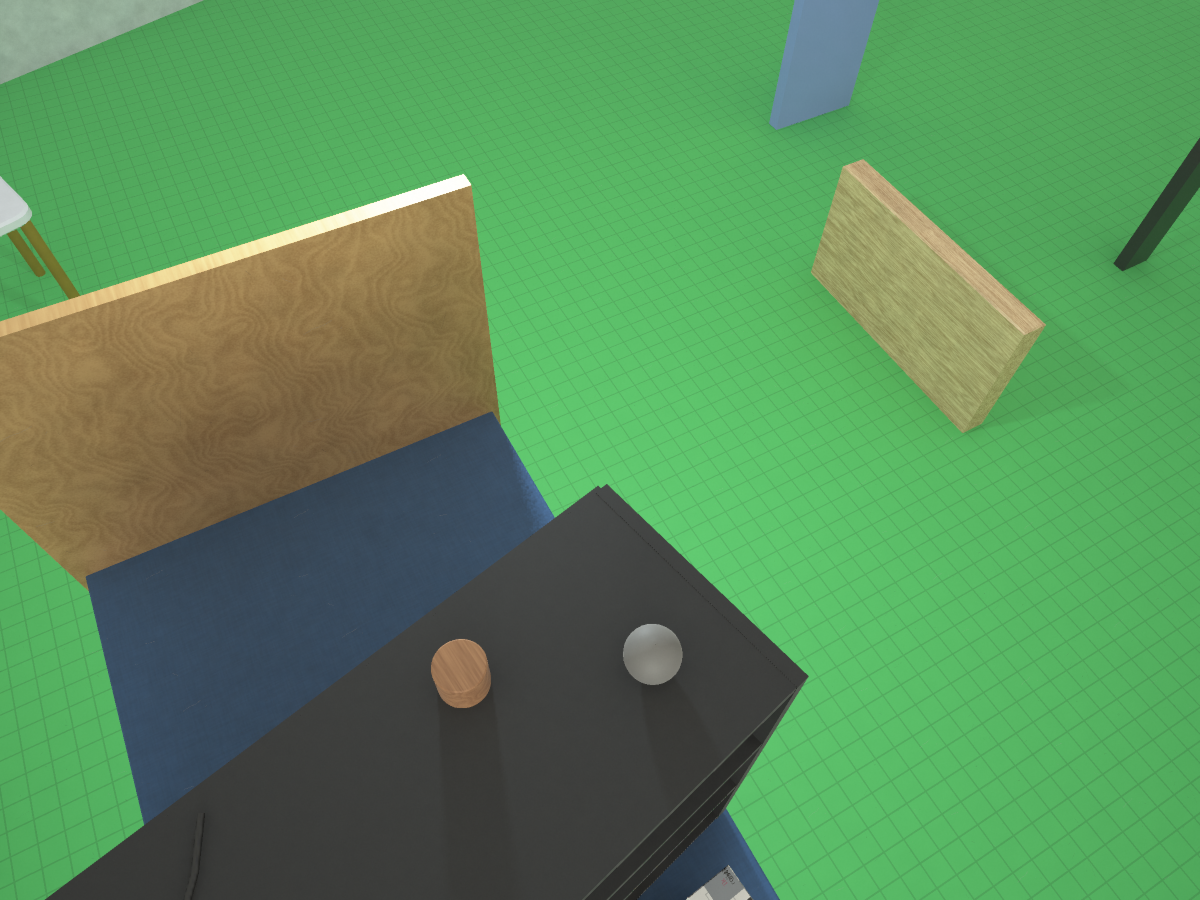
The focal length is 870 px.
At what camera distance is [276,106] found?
9.908 ft

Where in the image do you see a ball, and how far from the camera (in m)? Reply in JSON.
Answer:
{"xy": [652, 654], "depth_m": 0.564}

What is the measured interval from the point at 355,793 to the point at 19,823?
1.601 m

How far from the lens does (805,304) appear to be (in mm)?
2540

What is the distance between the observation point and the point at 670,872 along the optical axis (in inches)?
35.82

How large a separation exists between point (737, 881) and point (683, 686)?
25.3cm

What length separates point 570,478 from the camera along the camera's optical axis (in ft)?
7.159

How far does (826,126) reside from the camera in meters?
3.023

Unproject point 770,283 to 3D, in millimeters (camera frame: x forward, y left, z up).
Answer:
(2585, -507, 495)

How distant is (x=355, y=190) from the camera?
278.0 centimetres

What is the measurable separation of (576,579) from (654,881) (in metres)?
0.447

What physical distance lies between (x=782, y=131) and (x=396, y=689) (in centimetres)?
283.1

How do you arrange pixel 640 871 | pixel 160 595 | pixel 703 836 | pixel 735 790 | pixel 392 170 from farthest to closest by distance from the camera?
pixel 392 170 > pixel 160 595 > pixel 703 836 > pixel 735 790 > pixel 640 871

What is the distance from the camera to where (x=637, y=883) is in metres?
0.768

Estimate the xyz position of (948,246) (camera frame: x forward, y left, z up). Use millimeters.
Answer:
(2122, -851, 497)

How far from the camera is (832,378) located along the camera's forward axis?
2.384 metres

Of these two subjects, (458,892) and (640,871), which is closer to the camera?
(458,892)

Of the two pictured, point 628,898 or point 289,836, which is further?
point 628,898
